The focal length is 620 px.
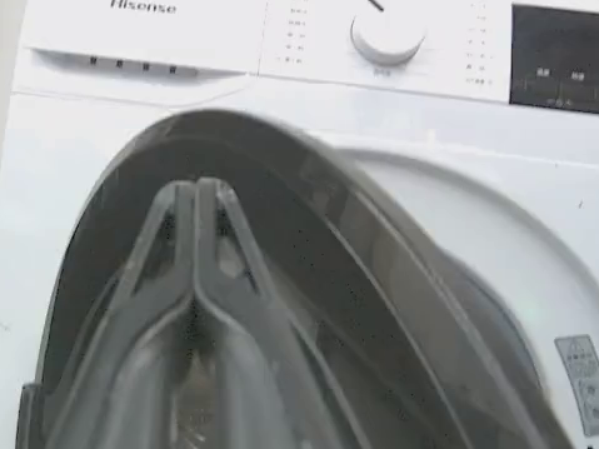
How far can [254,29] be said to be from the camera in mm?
475

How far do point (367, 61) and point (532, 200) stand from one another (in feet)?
0.54

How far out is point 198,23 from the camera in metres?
0.47

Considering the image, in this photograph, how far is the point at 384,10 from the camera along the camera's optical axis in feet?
1.55

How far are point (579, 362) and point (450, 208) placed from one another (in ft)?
0.51

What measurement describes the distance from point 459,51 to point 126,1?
26.7 cm

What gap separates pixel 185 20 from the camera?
46.8 centimetres

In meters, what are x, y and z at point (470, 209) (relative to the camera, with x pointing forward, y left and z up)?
(0.507, -0.132, 0.013)

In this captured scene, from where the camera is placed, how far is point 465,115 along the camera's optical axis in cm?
48.7

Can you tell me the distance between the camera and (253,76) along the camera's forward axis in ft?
1.56

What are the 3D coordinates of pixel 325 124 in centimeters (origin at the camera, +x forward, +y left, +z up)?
(48.1, -1.9, 7.9)

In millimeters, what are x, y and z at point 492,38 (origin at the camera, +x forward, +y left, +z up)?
(490, -149, 147)

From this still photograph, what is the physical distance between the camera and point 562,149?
1.610 ft

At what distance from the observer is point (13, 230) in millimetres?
479

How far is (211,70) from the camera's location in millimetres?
471
